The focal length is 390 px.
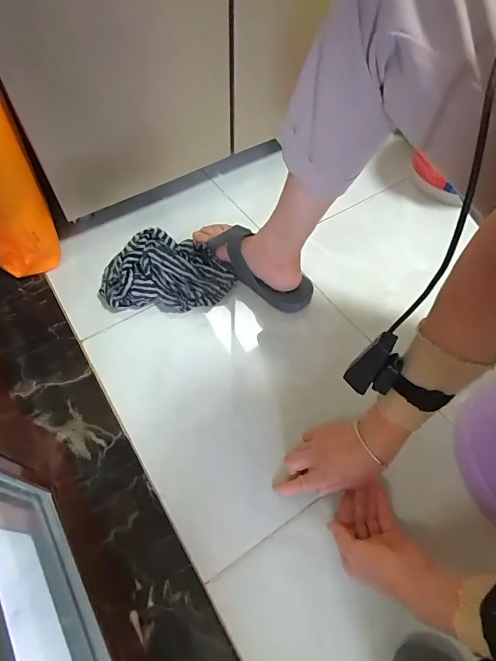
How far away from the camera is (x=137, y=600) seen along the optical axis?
0.441 metres

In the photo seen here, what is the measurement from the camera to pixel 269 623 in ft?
1.454

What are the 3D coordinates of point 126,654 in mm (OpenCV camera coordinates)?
(-131, 348, 411)

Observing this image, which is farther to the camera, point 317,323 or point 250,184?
point 250,184

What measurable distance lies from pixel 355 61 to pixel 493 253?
22.5 centimetres

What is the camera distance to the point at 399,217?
769 millimetres

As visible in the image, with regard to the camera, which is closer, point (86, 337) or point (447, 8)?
point (447, 8)

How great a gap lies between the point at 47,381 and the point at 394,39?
0.580 m

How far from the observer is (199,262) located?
0.673 m

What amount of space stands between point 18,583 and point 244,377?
37.9 cm

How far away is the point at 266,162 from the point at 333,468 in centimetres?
68.9

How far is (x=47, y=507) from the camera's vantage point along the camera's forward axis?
0.403 meters

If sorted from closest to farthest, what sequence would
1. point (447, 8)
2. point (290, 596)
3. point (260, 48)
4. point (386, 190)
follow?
point (447, 8)
point (290, 596)
point (260, 48)
point (386, 190)

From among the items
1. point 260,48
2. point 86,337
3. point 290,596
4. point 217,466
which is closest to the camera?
point 290,596

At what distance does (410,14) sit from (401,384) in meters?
0.315

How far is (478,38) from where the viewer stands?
0.997 feet

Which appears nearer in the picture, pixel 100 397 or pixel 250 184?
pixel 100 397

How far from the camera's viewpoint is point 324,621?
1.456ft

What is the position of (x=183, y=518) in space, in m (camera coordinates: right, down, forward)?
(-0.082, 0.239, 0.489)

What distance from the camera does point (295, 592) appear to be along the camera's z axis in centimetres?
45.6

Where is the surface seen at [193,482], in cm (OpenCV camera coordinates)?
(-7.3, 20.3, 51.3)

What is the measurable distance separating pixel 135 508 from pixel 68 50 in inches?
22.15

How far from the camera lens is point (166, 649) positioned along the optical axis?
424 millimetres
